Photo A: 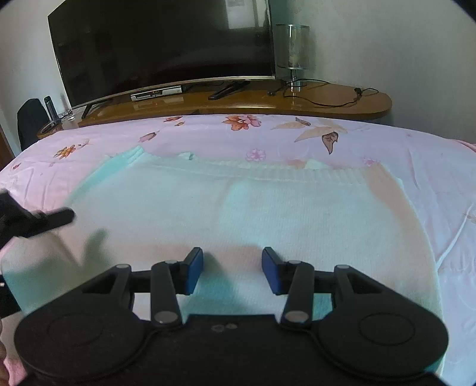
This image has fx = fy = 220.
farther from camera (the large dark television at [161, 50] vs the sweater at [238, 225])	The large dark television.
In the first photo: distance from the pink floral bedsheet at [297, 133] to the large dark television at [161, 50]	762 mm.
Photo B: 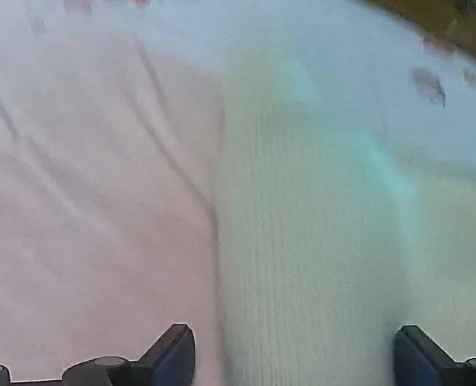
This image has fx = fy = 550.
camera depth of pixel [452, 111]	360 mm.
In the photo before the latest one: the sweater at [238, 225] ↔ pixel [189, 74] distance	811 mm.
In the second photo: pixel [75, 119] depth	221 mm.
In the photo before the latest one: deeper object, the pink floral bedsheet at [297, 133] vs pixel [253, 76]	Pixel [253, 76].
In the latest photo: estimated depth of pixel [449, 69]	406 mm.
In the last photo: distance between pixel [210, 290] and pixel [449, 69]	307 mm.
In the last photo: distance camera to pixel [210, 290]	192 mm.
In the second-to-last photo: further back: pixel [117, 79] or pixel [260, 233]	Pixel [117, 79].
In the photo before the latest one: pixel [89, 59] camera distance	778 mm.
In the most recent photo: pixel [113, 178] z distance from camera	209 mm.
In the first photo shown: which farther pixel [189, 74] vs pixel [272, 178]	Pixel [189, 74].
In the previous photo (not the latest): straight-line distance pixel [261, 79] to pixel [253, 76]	33 mm.
